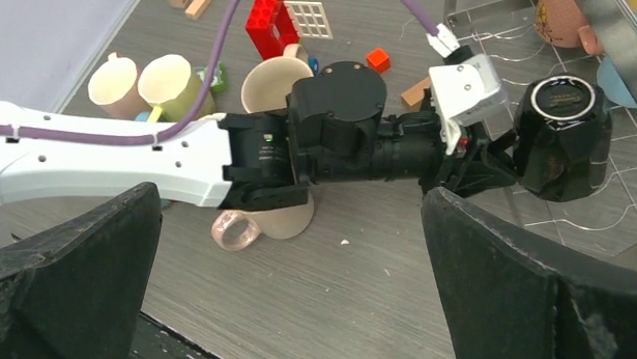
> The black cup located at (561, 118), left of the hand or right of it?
right
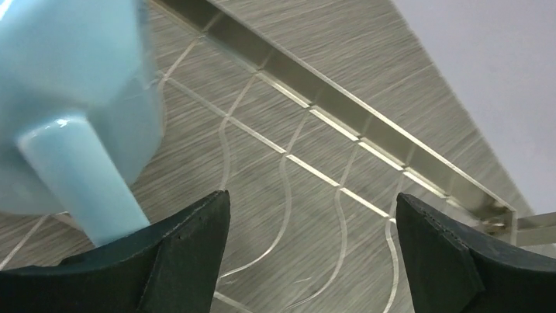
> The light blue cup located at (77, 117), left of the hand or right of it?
left
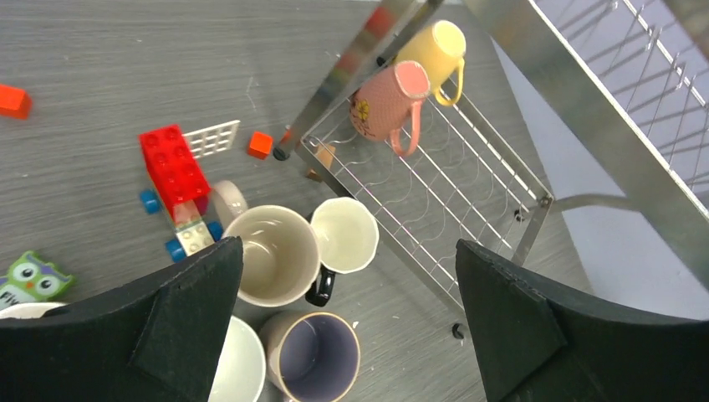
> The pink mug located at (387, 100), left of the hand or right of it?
right
